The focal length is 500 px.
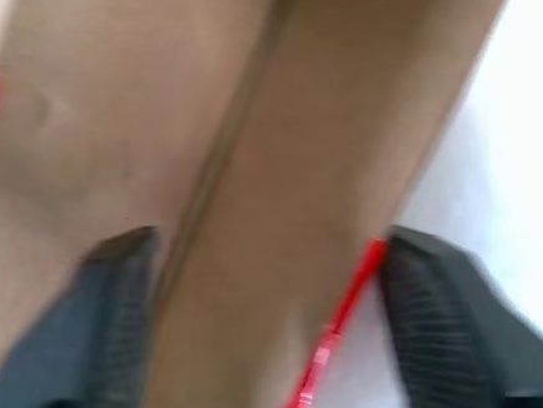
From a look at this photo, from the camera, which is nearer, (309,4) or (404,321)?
(404,321)

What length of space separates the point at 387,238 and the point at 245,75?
0.06 m

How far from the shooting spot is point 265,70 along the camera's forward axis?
0.12 metres

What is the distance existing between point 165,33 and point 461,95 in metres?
0.06

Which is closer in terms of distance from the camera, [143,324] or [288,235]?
[143,324]

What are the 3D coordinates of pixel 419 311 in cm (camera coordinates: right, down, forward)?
(2.3, 1.7, 7.8)

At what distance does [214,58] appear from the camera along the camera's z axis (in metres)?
0.11

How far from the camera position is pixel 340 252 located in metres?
0.09

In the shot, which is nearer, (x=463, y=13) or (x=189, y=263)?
(x=463, y=13)

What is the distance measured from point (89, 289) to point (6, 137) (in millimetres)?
30

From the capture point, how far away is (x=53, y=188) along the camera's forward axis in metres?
0.09

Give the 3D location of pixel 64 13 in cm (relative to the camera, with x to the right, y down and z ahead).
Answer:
(-3.4, -3.2, 7.9)

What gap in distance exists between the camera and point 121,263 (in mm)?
74

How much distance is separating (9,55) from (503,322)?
83mm

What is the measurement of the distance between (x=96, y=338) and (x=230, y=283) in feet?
0.15

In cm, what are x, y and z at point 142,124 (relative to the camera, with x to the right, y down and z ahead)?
(-2.7, -1.6, 10.1)

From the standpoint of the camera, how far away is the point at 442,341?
0.07 meters

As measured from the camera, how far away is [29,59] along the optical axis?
0.08 meters

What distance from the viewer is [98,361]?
0.199ft

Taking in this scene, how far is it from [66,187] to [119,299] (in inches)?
1.23

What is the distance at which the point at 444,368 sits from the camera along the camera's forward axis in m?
0.07
